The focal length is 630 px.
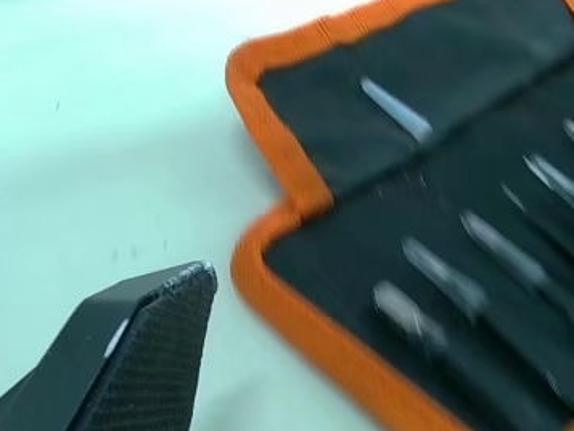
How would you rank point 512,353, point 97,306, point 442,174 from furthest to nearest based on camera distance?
point 442,174
point 512,353
point 97,306

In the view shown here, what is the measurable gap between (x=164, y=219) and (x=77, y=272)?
2.3 centimetres

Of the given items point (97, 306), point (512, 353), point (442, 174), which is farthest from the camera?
point (442, 174)

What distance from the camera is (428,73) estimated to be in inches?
7.96

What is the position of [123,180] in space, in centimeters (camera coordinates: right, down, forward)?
(-4.2, -0.9, 16.9)

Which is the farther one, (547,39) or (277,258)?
(547,39)

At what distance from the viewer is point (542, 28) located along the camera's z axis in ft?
0.724

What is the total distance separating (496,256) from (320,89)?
0.254 feet

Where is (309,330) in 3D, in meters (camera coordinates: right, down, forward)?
(0.005, 0.025, 0.137)

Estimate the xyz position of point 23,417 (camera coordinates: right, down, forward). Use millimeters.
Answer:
(-25, 19, 64)

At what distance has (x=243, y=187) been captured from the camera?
16.6 centimetres

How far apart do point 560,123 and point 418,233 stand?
0.068m

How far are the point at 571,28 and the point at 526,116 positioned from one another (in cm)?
5.7

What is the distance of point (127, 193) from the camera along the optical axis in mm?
166

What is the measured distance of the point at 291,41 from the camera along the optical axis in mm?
207

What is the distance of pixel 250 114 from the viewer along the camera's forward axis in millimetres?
184

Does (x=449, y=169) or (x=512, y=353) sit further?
(x=449, y=169)

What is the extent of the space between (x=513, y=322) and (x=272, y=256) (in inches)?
2.30

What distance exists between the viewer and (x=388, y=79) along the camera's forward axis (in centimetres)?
20.0

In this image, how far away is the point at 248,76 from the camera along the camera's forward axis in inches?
7.67

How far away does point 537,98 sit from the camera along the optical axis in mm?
197

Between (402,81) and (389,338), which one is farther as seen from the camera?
(402,81)

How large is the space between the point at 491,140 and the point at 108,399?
5.76 inches
